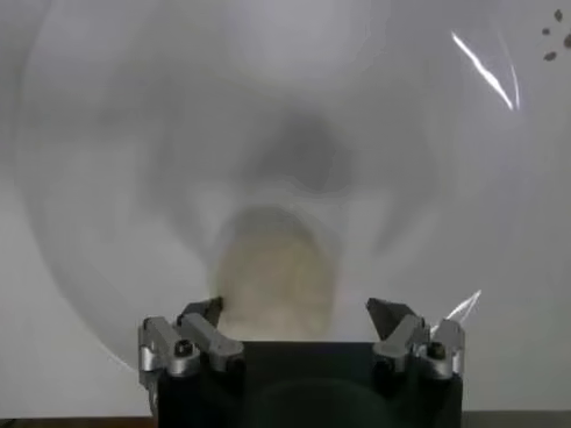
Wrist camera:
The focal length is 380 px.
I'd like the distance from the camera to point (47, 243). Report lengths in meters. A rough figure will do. approximately 0.23 meters
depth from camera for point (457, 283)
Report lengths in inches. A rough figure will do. approximately 11 inches
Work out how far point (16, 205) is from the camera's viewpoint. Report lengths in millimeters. approximately 233 millimeters
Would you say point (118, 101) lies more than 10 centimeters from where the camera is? yes
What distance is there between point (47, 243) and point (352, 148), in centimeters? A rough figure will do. approximately 21 centimeters
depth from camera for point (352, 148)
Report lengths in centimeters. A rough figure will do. approximately 26 centimeters
